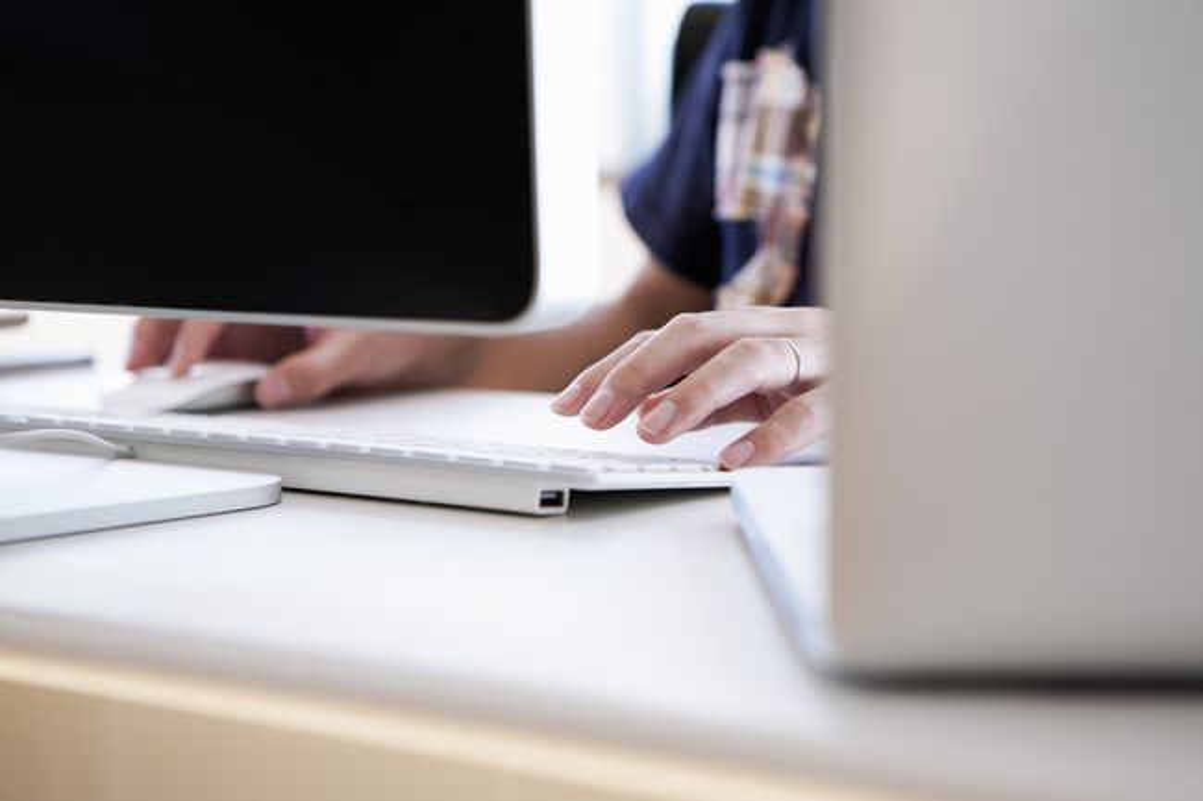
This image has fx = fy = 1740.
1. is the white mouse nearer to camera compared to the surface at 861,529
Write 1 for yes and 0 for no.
0
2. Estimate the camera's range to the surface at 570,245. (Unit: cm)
65.8
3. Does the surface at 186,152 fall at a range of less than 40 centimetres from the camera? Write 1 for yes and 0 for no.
0
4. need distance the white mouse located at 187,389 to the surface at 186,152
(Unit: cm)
27.6
